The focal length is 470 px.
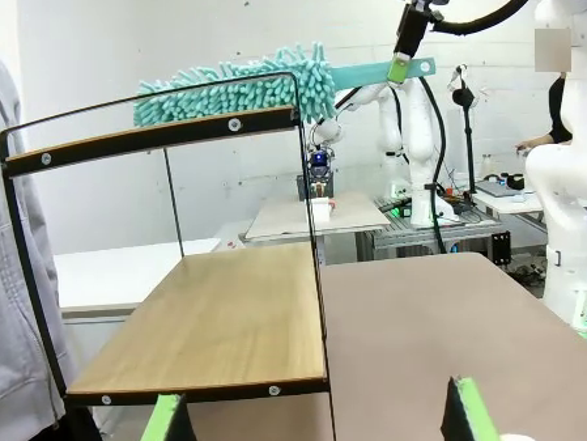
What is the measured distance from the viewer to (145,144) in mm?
281

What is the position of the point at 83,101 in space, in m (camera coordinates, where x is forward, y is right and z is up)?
(2.354, -1.133, 0.662)

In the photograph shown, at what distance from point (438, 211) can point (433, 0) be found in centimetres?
166.7

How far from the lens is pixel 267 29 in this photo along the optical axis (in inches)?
133.18

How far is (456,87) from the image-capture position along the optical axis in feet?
7.580

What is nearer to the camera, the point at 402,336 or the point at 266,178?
the point at 402,336

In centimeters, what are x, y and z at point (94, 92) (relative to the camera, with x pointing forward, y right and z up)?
(250.0, -113.0, 75.1)

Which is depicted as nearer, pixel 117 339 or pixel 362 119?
pixel 117 339

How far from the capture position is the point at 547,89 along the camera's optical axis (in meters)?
3.461

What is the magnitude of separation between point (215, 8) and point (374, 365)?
3335 millimetres

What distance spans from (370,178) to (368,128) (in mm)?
355

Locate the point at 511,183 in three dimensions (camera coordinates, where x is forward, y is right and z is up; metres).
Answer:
(2.455, 1.214, 0.218)

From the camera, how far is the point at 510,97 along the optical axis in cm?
347.8

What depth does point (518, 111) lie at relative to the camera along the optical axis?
3491mm

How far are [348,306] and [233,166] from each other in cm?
282.2

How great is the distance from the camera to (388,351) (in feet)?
2.181

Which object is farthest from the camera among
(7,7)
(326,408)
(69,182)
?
(69,182)

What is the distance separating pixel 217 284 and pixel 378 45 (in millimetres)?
3292

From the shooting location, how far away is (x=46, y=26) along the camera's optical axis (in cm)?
194.0

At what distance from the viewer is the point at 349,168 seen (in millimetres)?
3351

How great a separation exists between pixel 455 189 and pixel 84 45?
2.203 metres

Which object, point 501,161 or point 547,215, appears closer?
point 547,215

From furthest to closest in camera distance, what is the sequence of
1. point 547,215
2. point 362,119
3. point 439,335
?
point 362,119 → point 547,215 → point 439,335
